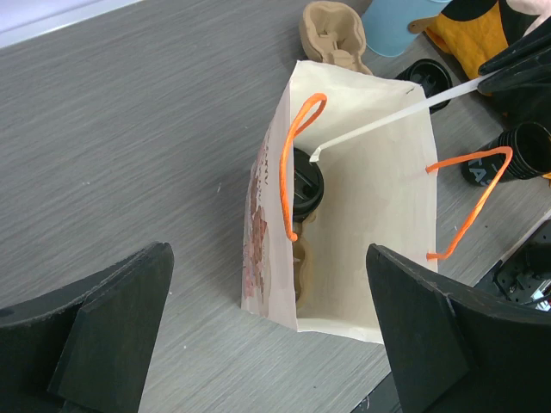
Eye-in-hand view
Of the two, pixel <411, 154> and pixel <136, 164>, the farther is pixel <136, 164>.
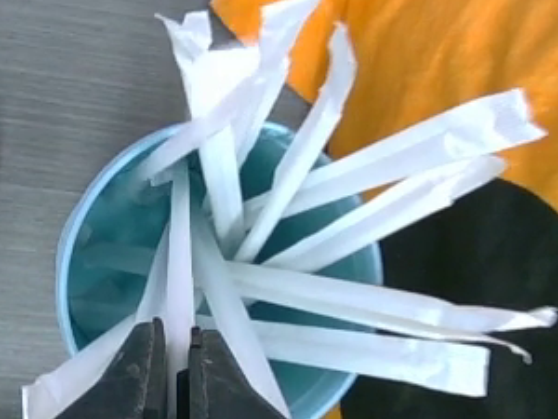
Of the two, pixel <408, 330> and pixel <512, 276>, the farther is pixel <512, 276>.
